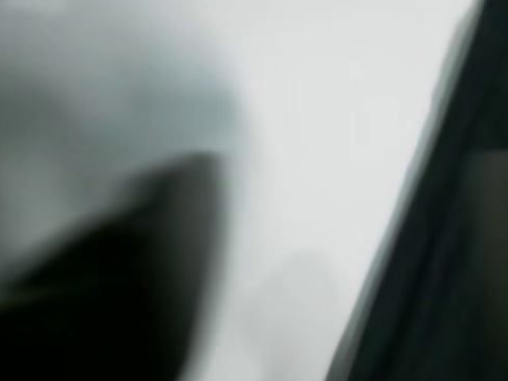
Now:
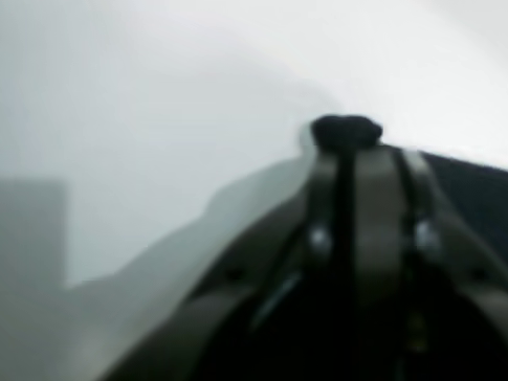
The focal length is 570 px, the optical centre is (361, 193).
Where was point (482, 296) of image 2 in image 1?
on the gripper
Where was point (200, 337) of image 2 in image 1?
on the gripper
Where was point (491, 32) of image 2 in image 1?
out of view
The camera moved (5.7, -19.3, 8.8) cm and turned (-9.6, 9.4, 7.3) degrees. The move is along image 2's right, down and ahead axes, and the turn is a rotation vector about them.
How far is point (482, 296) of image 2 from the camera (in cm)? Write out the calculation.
Match in image 1: it moves with the camera, so can't triangulate
Estimated depth ≈ 8.0 cm
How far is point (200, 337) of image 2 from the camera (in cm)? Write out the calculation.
Match in image 1: it moves with the camera, so can't triangulate
Estimated depth ≈ 7.2 cm
